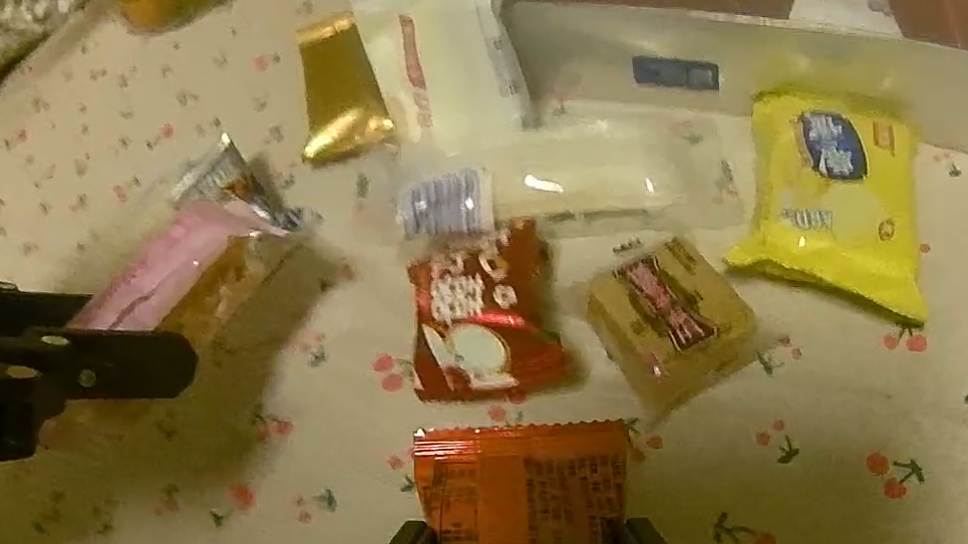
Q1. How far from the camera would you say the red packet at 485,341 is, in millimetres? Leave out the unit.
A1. 206

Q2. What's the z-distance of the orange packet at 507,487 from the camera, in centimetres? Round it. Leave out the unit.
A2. 14

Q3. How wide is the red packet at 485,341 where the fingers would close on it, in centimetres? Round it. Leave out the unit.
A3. 4

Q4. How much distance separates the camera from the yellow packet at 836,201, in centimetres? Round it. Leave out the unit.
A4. 22

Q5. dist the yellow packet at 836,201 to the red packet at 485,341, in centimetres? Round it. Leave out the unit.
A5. 12

